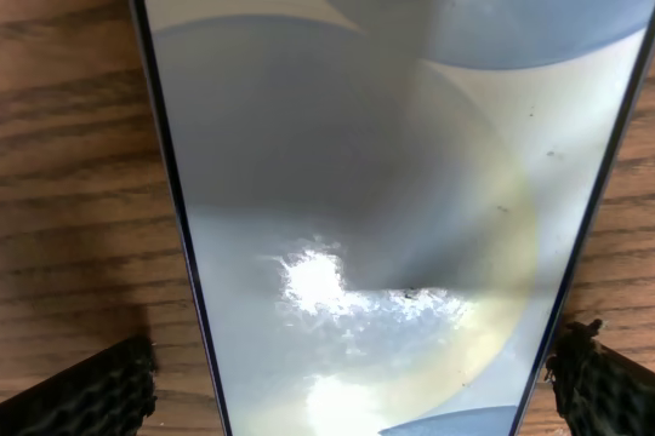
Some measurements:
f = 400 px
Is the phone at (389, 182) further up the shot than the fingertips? yes
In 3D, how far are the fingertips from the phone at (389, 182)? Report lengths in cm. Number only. 4.9
